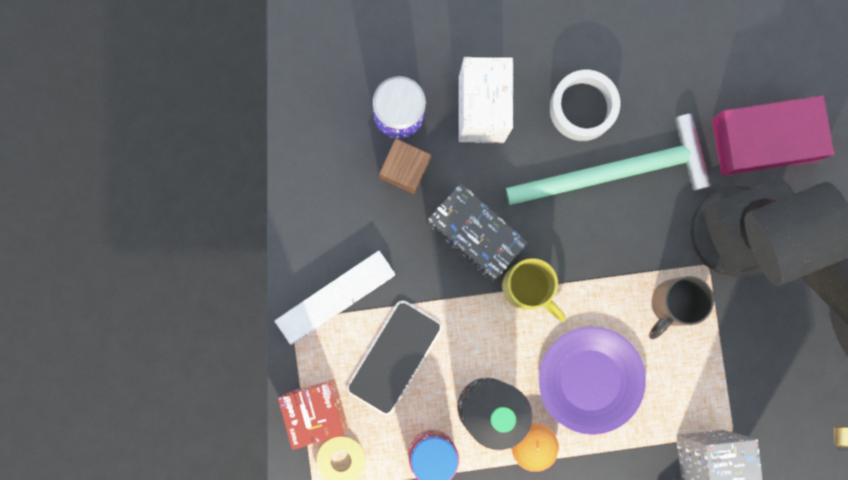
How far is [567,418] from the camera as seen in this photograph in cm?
208.1

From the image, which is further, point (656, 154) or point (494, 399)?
point (656, 154)

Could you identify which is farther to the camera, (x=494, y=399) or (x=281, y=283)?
(x=281, y=283)

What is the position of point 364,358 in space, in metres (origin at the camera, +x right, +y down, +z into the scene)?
(-0.087, 0.173, 2.088)

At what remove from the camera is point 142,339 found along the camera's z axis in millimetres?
2843

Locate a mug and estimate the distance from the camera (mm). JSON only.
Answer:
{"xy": [680, 303], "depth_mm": 2107}

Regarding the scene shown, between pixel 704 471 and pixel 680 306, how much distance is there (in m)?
0.280

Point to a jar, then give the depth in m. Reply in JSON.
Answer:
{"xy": [433, 456], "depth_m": 1.966}

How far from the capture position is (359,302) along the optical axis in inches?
82.79

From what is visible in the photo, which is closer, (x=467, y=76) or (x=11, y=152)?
(x=467, y=76)

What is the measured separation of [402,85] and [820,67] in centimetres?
63.9

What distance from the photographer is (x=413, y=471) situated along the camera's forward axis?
1.966 metres

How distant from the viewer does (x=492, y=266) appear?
2.033 m

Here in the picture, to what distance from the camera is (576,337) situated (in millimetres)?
2089

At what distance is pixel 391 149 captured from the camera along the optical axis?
6.767 ft

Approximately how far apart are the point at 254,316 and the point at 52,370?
16.26 inches

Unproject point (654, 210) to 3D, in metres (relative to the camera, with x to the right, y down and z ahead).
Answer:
(0.342, -0.044, 2.122)

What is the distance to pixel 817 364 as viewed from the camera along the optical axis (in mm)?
2112

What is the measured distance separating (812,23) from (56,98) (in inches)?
59.39
